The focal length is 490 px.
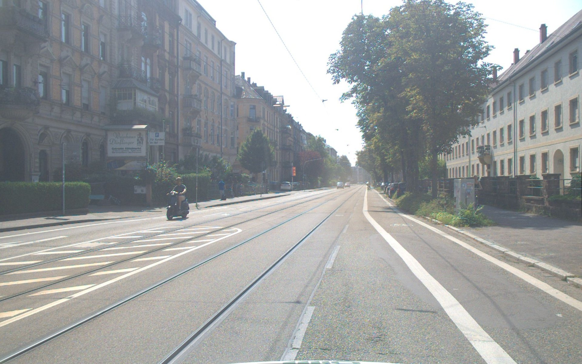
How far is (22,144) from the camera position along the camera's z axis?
27.9 m

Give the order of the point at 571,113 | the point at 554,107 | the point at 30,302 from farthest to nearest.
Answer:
the point at 554,107
the point at 571,113
the point at 30,302

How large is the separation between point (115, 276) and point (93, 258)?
2.49 meters

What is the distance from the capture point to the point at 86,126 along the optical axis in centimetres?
3291

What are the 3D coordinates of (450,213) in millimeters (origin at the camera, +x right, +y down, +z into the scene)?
(6203, 1316, 19559)

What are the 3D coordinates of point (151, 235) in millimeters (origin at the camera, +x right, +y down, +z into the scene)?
(-4266, 1582, 14422)

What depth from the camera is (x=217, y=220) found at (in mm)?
19959

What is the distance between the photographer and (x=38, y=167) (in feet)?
92.1

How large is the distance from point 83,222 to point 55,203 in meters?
2.87

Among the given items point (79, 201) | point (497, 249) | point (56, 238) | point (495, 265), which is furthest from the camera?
point (79, 201)

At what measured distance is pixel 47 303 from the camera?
20.8 ft

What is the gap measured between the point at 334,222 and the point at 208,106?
4352 centimetres

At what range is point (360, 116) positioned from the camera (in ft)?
249

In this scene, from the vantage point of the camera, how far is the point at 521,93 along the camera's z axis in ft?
140

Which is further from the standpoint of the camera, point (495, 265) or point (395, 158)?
point (395, 158)

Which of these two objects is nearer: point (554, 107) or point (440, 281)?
point (440, 281)

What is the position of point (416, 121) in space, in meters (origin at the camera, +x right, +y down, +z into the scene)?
(7.23, -3.32, 29.45)

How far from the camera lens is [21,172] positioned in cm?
2759

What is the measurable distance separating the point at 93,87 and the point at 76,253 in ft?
85.6

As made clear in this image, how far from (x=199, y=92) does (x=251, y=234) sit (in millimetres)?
44263

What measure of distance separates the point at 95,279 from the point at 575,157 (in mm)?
32259

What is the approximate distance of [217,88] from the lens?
62.3 meters
